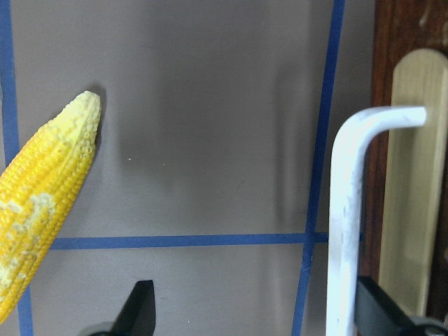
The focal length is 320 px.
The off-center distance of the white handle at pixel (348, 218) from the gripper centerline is 4 cm right.
